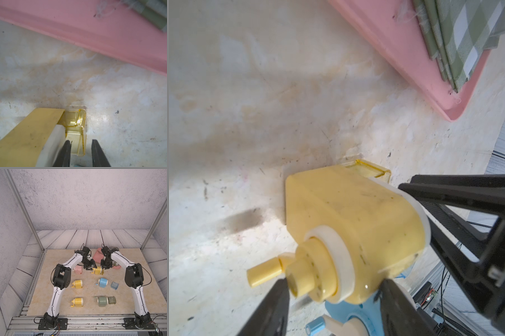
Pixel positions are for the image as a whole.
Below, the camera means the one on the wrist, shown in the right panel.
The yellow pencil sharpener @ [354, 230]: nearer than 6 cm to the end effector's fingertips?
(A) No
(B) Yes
(B) Yes
